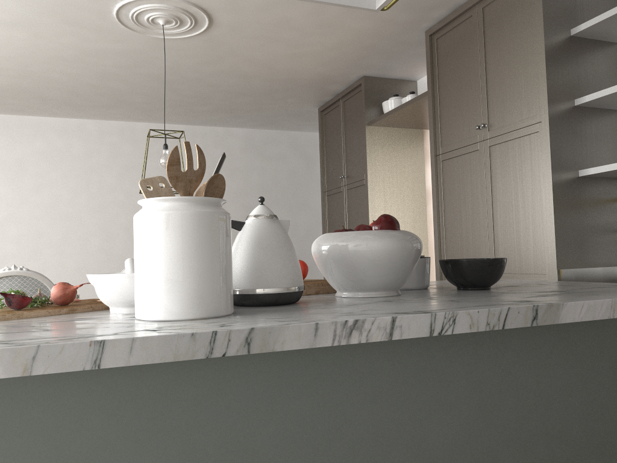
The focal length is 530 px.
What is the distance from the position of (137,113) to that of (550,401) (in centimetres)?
525

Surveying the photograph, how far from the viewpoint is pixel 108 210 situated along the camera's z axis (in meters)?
5.75

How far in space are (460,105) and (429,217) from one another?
158cm

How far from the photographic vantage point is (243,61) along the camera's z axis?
13.8ft

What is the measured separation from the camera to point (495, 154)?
10.3ft

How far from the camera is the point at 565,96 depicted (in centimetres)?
276

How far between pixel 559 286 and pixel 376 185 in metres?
3.24

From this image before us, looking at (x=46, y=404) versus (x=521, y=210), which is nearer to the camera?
(x=46, y=404)

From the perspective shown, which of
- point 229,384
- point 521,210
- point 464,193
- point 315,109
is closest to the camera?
point 229,384

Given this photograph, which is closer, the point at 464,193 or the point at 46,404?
the point at 46,404

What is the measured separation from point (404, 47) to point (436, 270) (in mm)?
1702

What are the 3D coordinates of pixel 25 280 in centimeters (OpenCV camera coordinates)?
(-118, 20, 223)

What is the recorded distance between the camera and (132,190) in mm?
5851

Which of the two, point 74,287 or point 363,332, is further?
point 74,287

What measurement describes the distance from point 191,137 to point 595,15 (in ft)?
14.2

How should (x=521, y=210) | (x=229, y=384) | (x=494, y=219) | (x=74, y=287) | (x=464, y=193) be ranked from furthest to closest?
1. (x=464, y=193)
2. (x=494, y=219)
3. (x=521, y=210)
4. (x=74, y=287)
5. (x=229, y=384)

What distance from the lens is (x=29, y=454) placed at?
2.43 feet

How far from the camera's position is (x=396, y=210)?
4656 millimetres

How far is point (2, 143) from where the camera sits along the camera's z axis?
542 cm

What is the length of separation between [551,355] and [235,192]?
5.40 metres

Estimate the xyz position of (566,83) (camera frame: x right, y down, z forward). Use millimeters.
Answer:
(1340, -768, 2773)

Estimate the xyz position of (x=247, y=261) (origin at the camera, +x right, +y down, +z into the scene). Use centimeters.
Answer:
(-12, 6, 110)

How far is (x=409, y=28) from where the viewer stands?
3687mm
